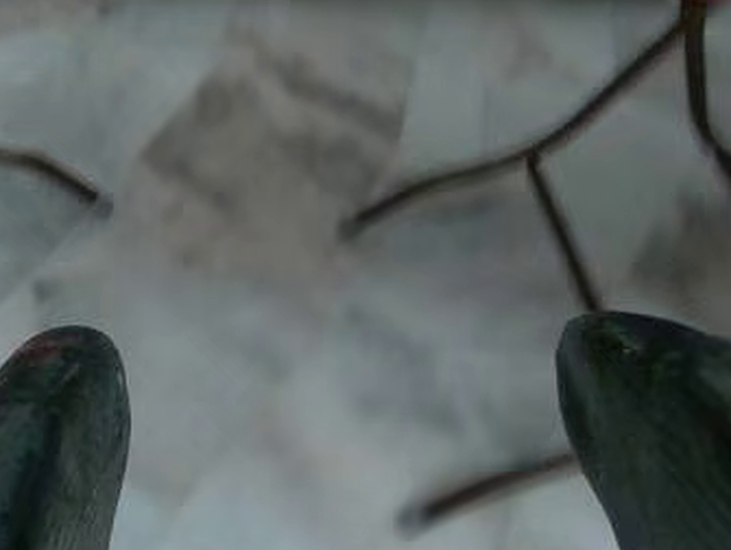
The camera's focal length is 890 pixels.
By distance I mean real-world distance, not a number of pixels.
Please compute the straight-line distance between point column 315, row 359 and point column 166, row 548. About 266 mm apart.
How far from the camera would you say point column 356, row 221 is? Looks like 1124 mm.
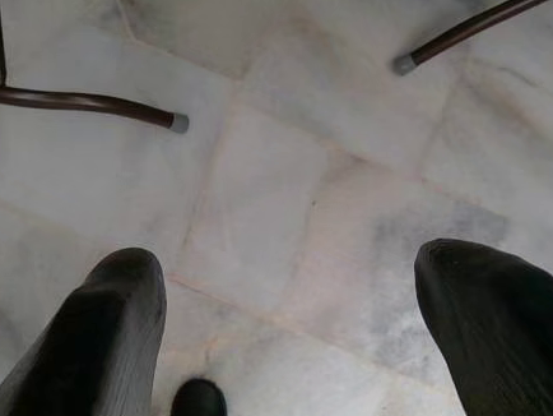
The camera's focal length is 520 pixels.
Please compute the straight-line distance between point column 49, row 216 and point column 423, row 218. About 518 mm apart.
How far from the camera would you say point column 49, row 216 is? Looks like 682 mm.
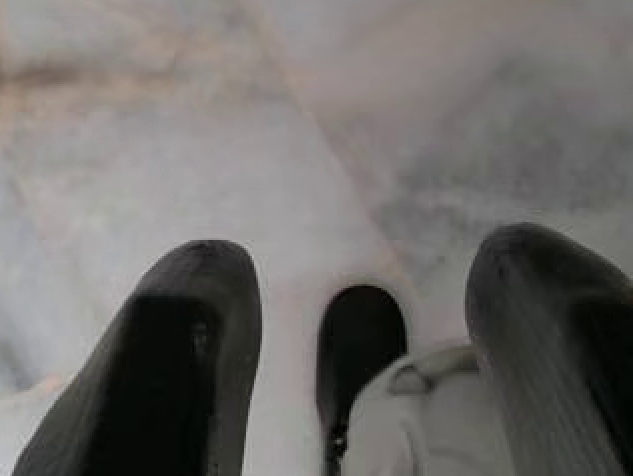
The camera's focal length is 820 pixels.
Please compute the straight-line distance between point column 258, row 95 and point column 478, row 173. About 199 mm apart.
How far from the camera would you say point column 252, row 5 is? Looks like 698 mm.
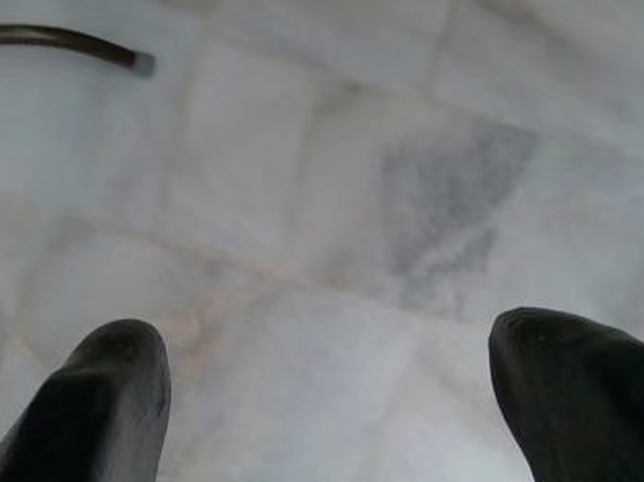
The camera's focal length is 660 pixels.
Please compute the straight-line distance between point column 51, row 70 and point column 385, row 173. About 441 mm apart.
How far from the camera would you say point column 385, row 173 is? Looks like 782 mm.
